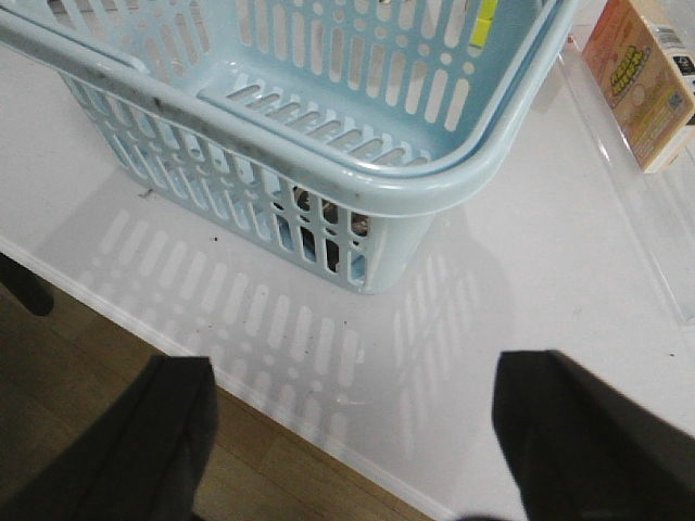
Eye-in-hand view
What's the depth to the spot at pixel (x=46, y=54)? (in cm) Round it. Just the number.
28
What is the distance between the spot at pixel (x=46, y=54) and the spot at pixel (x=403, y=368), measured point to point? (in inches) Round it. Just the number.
11
